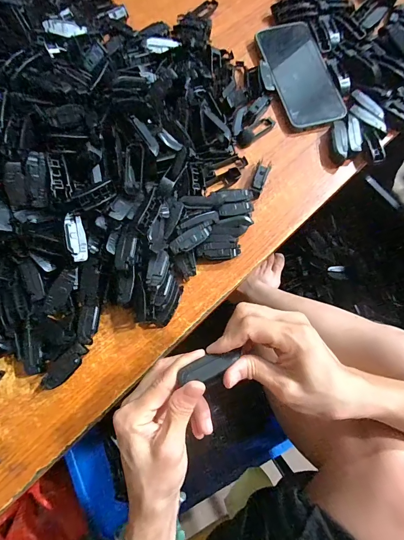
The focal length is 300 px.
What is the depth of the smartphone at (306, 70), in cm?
39.5
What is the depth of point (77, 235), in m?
0.280
